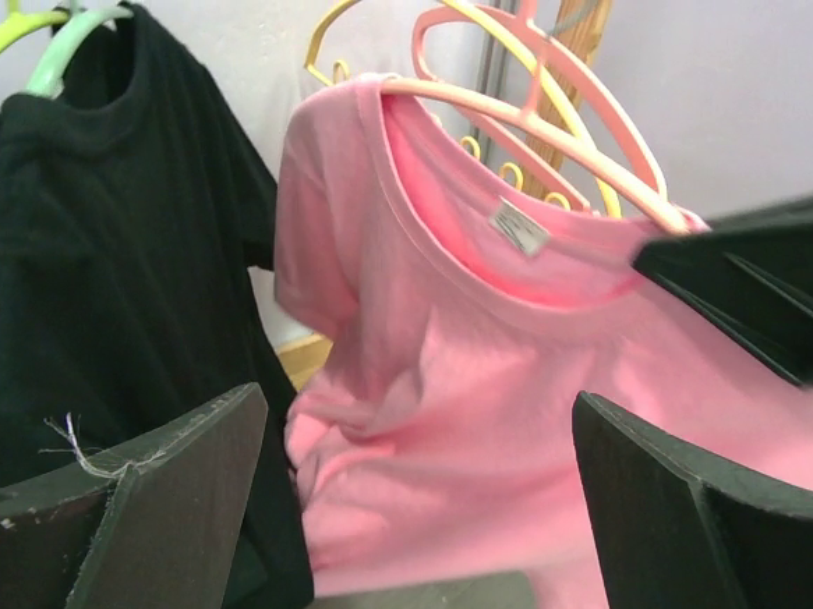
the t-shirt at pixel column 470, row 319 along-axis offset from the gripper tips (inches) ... 5.7
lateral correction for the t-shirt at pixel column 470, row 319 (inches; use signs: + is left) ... -1.2
